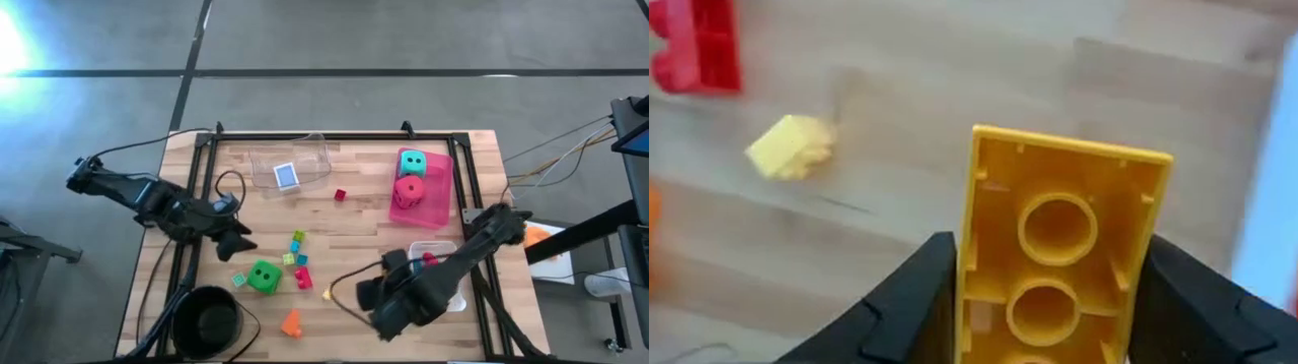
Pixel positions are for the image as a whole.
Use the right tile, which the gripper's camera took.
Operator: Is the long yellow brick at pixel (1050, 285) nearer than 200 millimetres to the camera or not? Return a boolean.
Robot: true
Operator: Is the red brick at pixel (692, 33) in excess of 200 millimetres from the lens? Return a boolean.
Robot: true
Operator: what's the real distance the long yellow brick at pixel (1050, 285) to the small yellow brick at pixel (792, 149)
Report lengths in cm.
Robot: About 22.2 centimetres apart.
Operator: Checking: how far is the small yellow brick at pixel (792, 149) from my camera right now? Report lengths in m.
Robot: I'd estimate 0.280 metres.
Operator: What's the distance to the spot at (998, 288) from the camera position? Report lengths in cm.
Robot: It's about 9.2 centimetres away.
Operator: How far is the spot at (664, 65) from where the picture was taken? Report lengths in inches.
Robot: Roughly 11.6 inches.
